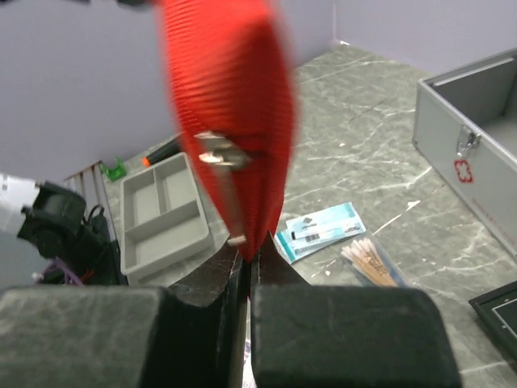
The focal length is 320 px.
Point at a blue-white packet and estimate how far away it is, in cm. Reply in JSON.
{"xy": [329, 225], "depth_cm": 46.0}
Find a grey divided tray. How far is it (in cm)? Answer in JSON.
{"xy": [166, 229], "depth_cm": 54.9}
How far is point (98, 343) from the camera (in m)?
0.03
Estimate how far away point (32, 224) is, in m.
0.43
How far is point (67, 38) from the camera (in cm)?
59.5
